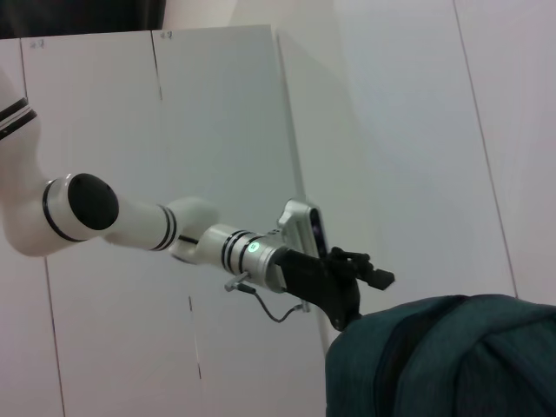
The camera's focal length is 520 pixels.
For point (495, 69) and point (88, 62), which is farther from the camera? Point (88, 62)
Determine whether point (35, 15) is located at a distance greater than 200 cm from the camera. Yes
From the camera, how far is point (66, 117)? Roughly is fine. About 156 cm
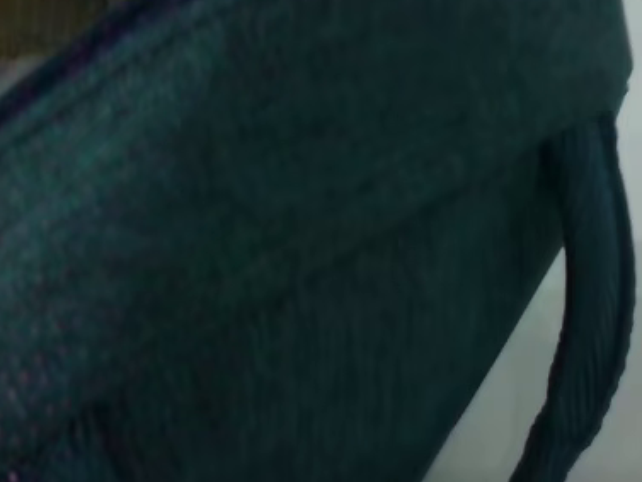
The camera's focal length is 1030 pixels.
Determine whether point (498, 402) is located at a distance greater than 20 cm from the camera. Yes
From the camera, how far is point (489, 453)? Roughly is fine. About 32 cm
